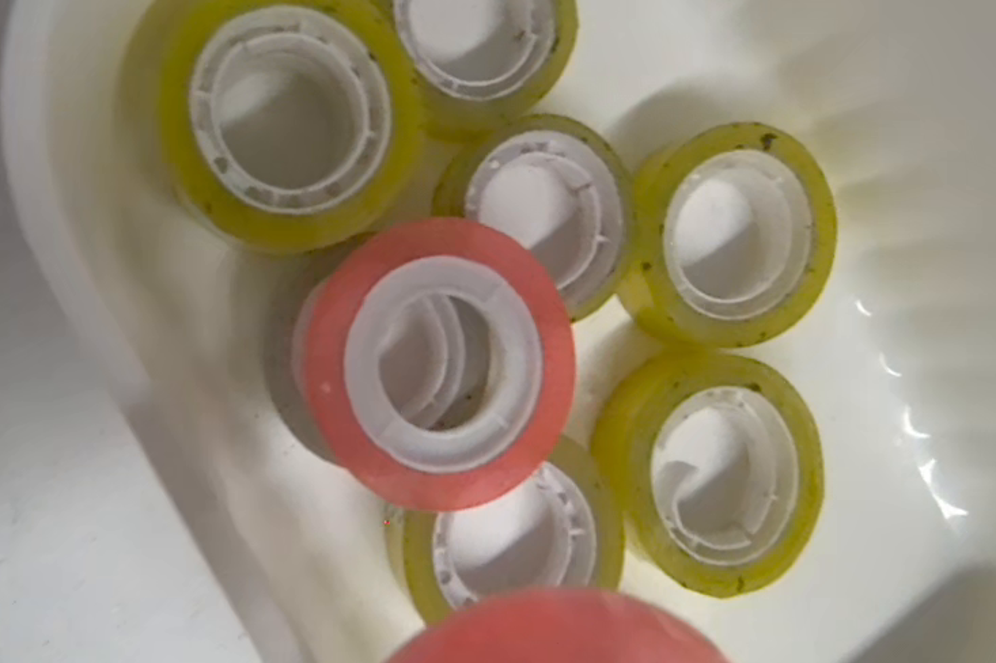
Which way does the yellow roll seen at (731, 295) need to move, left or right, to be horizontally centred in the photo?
left
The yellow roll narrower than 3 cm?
no
